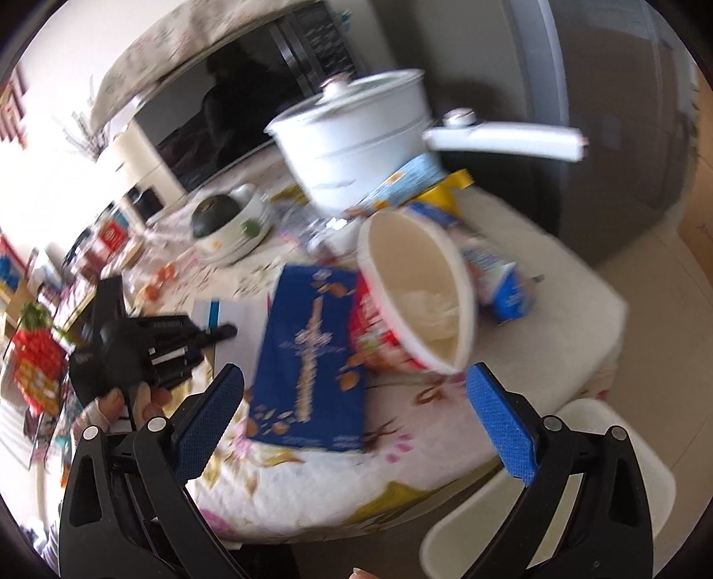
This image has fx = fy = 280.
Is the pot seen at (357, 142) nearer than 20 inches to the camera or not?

Yes

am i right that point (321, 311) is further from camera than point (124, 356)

Yes

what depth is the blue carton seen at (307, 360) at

The distance from the camera to the blue carton seen at (307, 360) is 8.5 inches.

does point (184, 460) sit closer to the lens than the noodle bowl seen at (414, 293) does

Yes

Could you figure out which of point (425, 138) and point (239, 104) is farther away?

Of point (425, 138) and point (239, 104), the camera is farther from point (239, 104).

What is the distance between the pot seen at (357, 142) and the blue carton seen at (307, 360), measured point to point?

The distance of the pot seen at (357, 142) from the blue carton seen at (307, 360) is about 9.6 inches.

